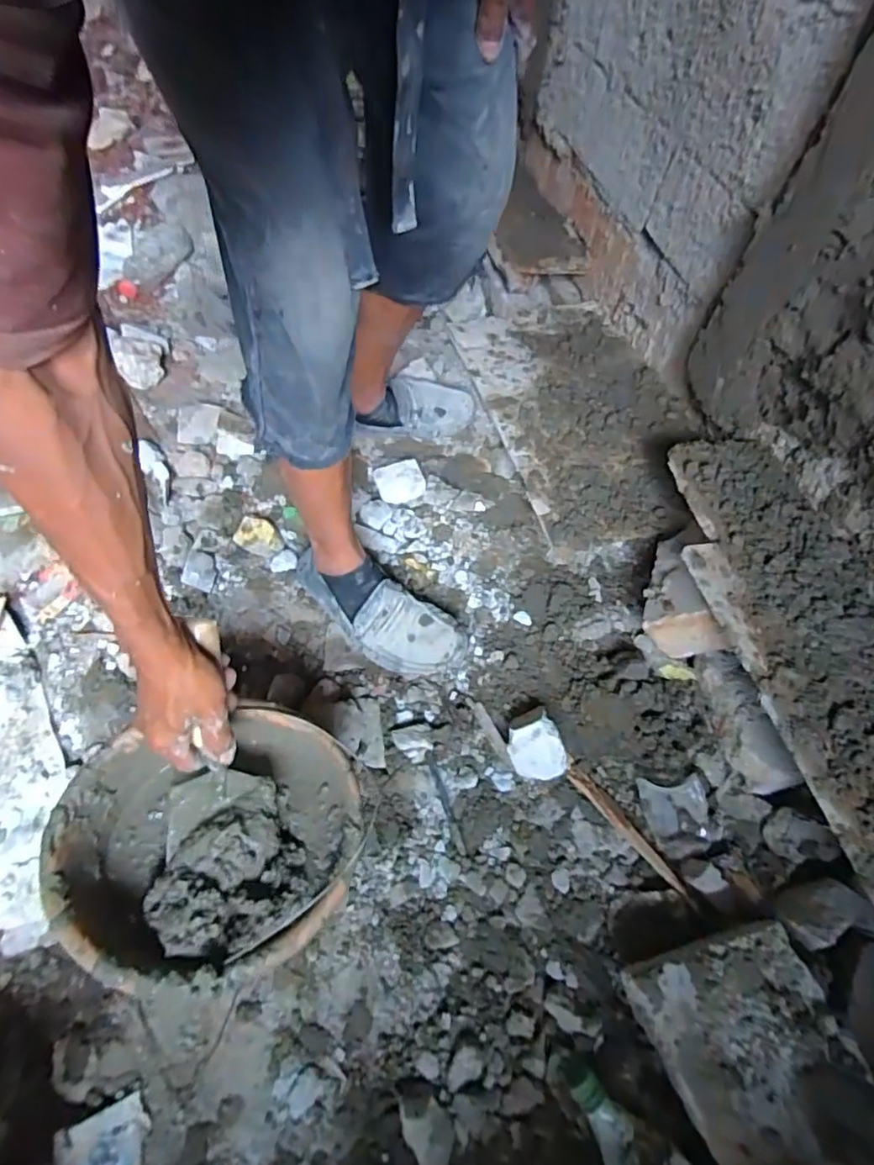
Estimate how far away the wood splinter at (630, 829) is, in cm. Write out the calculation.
Edges: (569, 767), (700, 908)
Physical span: about 23.5 cm
Apparent span = sqrt((700 - 569)^2 + (908 - 767)^2) = 192 px
Focal length: about 570 px
Distance = focal length * physical span / apparent span = 570 * 23.5 / 192 = 69.8 cm
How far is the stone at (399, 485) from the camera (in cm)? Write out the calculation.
Edges: (378, 493), (424, 477)
Physical span: about 8.1 cm
Apparent span = sqrt((424 - 378)^2 + (493 - 477)^2) = 49 px
Distance = focal length * physical span / apparent span = 570 * 8.1 / 49 = 94.2 cm
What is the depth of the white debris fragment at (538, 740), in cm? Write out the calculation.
Edges: (522, 715), (548, 781)
Physical span: about 9.1 cm
Apparent span = sqrt((548 - 522)^2 + (781 - 715)^2) = 71 px
Distance = focal length * physical span / apparent span = 570 * 9.1 / 71 = 73.1 cm
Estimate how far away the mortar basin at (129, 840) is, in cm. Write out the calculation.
Edges: (41, 842), (364, 842)
Physical span: about 29.8 cm
Apparent span = 364 - 41 = 323 px
Distance = focal length * physical span / apparent span = 570 * 29.8 / 323 = 52.6 cm
